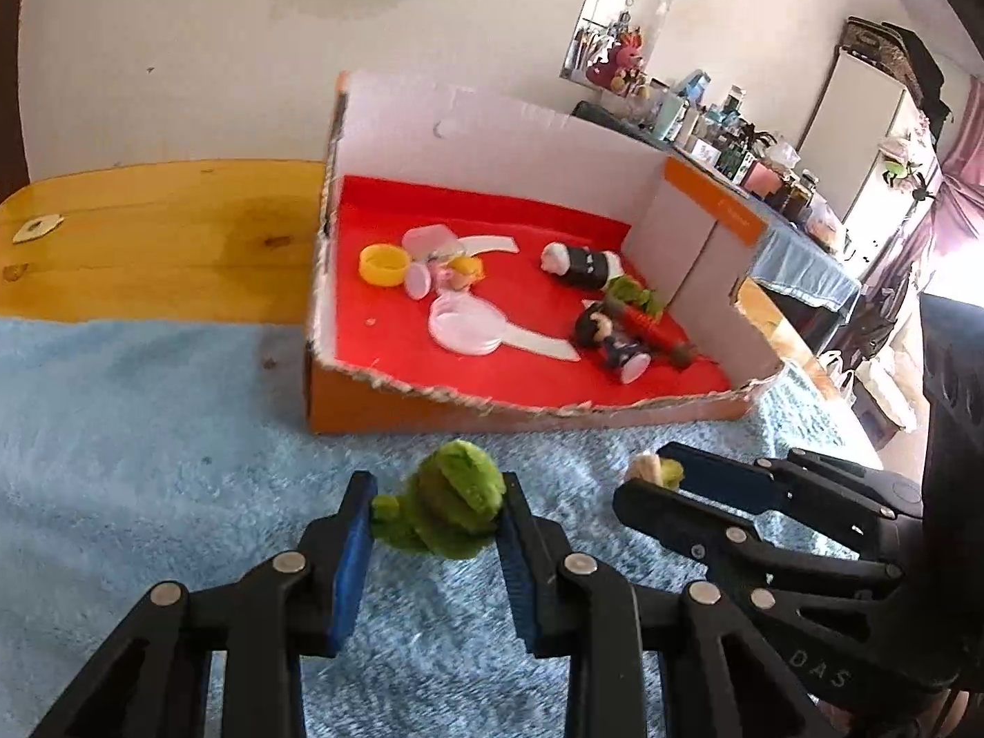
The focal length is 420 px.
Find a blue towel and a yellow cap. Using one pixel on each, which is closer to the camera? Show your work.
Blue towel: at (101, 460), depth ≈ 13.2 cm
Yellow cap: at (384, 264), depth ≈ 25.2 cm
Depths: 13.2 < 25.2
Closer to the camera: blue towel
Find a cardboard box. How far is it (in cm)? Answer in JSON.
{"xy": [692, 239], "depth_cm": 28.2}
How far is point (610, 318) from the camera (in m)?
0.256
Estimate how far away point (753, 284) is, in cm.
46.3
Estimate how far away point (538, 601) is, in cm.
7.0
